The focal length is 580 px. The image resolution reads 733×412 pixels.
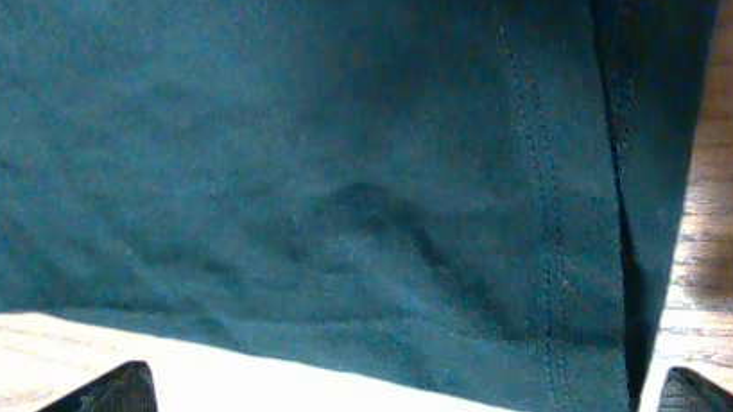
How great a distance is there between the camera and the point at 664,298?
108 mm

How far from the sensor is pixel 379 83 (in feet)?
0.39

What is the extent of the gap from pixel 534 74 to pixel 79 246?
0.14m

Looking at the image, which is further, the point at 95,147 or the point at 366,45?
the point at 95,147

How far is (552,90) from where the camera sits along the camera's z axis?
10.3cm

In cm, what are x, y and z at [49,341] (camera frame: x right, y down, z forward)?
(-10.4, 4.5, 19.8)

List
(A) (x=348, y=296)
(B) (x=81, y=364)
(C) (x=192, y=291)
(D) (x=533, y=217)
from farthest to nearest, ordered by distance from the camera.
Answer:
1. (B) (x=81, y=364)
2. (C) (x=192, y=291)
3. (A) (x=348, y=296)
4. (D) (x=533, y=217)

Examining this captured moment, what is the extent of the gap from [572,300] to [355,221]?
0.05 metres

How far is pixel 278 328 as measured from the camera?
151 millimetres

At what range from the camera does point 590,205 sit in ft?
0.35

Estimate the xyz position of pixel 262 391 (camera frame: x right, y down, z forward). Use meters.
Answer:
(-0.029, 0.052, 0.165)

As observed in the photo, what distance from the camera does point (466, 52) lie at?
0.11 m

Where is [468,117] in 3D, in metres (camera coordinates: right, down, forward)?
(0.020, -0.017, 0.112)

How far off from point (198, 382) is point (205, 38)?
0.10 metres

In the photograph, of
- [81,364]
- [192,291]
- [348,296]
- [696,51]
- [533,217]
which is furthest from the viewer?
[81,364]

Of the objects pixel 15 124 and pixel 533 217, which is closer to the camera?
pixel 533 217

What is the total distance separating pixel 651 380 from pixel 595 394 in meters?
0.01

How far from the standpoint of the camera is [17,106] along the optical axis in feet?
0.54

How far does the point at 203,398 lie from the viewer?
0.18 meters

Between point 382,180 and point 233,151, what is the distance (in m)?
0.04

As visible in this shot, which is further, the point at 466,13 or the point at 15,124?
the point at 15,124

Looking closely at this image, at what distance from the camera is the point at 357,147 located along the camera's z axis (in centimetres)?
12.5
